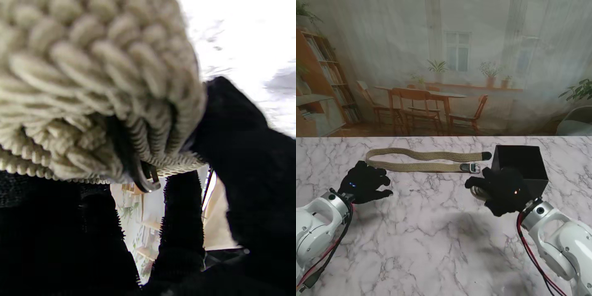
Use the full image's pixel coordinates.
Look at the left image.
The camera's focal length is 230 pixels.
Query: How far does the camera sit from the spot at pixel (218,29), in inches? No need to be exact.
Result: 12 inches.
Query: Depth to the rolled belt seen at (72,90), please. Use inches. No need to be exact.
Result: 2 inches.
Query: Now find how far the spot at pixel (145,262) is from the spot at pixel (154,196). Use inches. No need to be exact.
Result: 14 inches.
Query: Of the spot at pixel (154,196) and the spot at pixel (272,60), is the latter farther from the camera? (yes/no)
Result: No.
